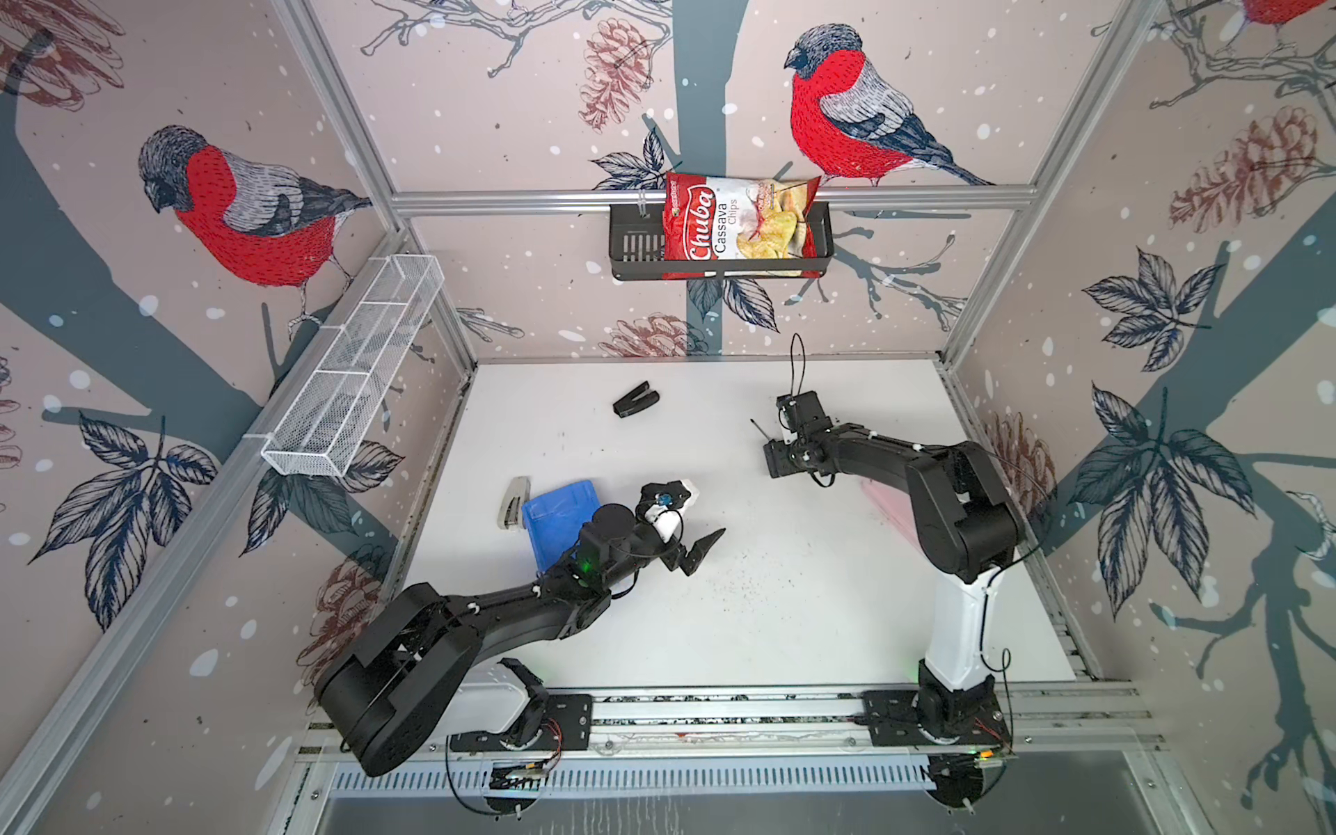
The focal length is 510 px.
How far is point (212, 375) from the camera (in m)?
0.62
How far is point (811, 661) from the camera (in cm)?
80.8
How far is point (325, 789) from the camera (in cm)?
70.4
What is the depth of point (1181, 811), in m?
0.69
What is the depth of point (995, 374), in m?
1.11
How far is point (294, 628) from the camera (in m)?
0.73
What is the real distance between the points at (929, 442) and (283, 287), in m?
1.18
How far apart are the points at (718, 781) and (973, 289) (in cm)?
106.5
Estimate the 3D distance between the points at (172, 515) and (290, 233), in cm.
41.4
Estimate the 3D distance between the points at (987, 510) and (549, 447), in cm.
81.6
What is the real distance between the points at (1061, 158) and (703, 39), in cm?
64.4
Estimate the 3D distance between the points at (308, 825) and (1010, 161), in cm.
151.0
